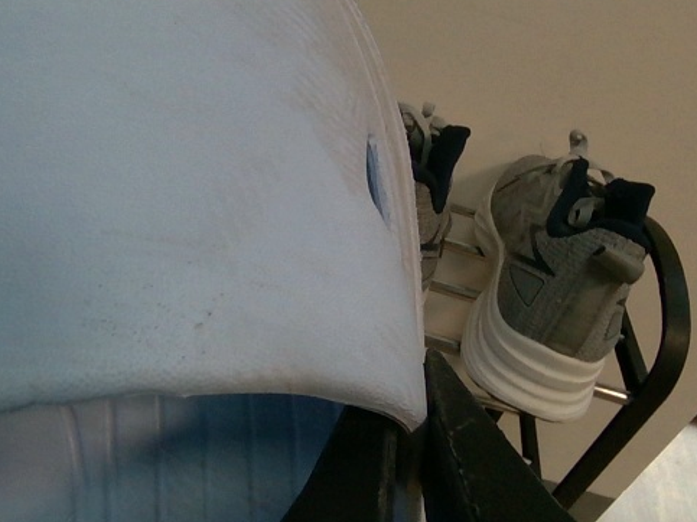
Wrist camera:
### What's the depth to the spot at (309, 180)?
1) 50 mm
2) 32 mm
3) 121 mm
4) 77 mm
4)

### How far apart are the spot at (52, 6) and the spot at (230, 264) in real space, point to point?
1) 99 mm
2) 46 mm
2)

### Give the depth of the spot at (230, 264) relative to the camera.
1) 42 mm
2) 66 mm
2)

